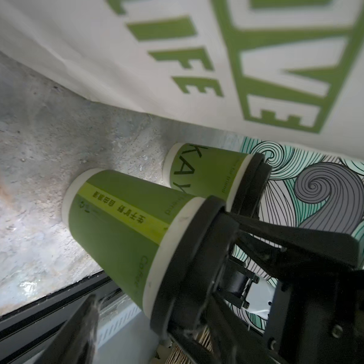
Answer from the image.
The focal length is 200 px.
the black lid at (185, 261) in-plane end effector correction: Right by 1.6 cm / up by 0.8 cm
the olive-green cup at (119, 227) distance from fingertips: 4.7 cm
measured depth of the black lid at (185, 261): 10.5 cm
